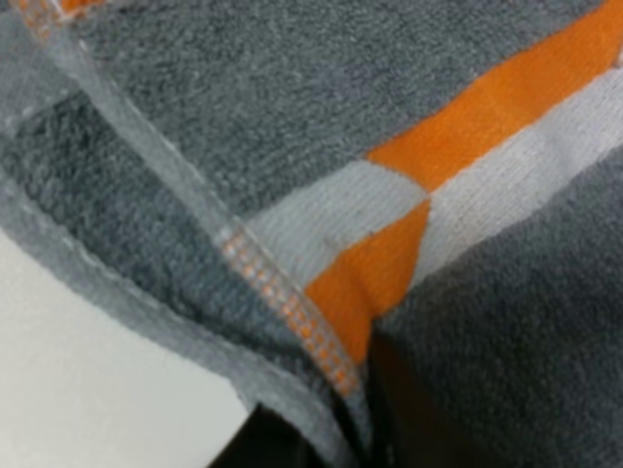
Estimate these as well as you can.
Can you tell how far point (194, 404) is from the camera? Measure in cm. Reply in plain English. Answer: 12.9 cm, roughly.
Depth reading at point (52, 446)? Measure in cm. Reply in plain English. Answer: Maybe 12.1 cm.
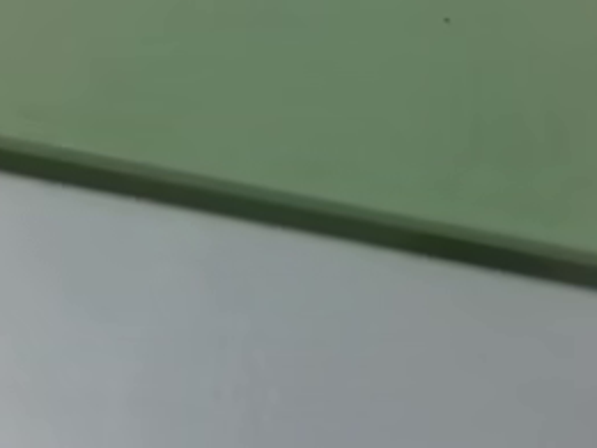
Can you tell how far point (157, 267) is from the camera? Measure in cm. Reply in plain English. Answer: 40.4 cm, roughly.
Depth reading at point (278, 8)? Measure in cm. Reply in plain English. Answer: Maybe 45.8 cm.
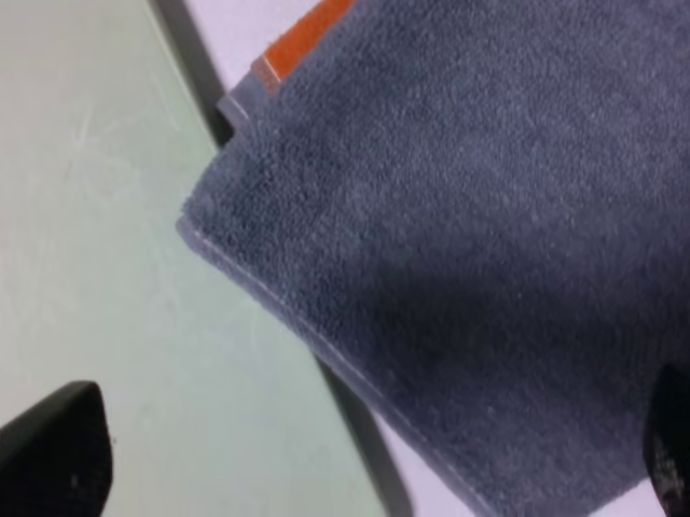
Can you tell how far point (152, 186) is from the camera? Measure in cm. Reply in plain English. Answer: 22.7 cm, roughly.
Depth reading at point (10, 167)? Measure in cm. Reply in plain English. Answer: Maybe 23.3 cm.
